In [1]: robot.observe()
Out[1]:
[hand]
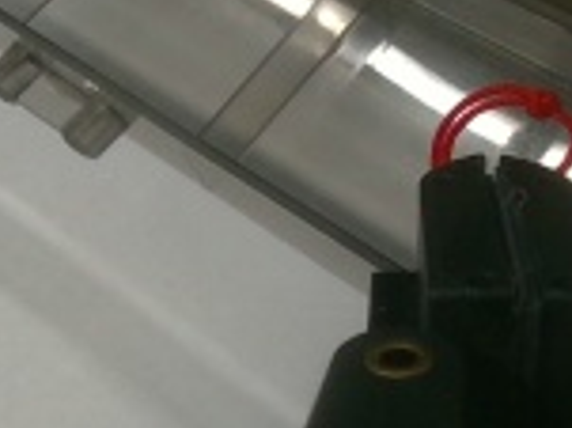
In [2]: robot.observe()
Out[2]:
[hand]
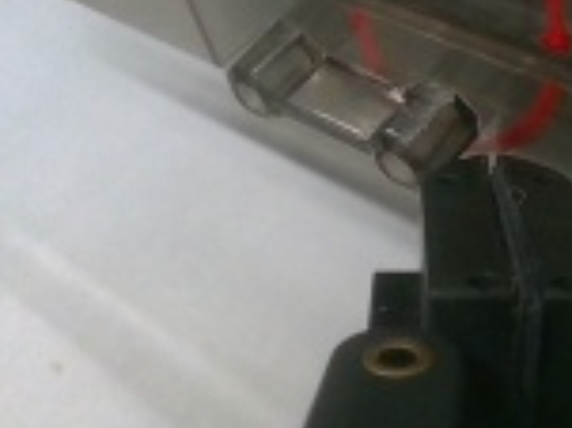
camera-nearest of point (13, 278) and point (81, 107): point (13, 278)
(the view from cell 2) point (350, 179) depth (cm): 20.9
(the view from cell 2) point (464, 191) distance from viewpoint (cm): 9.2
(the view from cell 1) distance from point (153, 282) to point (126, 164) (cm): 4.3
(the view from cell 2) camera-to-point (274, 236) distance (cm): 20.4
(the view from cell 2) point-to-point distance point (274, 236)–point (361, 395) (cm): 13.9
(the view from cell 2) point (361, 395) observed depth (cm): 6.6
